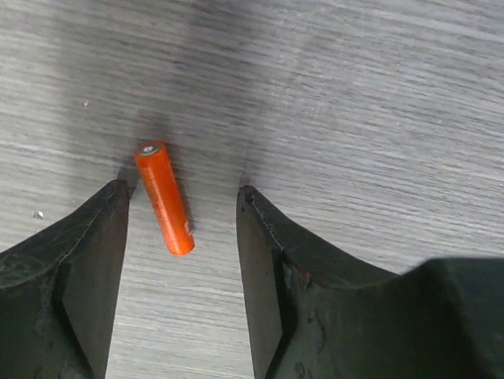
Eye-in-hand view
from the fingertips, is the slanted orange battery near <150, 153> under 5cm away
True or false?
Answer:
True.
